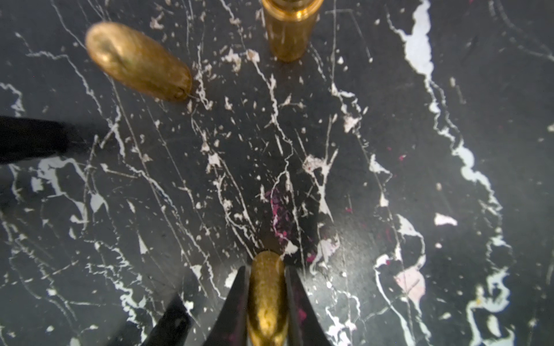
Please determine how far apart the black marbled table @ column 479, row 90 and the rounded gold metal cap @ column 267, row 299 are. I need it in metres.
~0.124 metres
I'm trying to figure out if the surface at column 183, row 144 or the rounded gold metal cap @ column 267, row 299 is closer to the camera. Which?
That would be the rounded gold metal cap @ column 267, row 299.
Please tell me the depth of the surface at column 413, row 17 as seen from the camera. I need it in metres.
Depth: 0.083 metres.
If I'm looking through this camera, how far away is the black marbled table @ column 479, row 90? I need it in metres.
Depth: 0.086 metres.
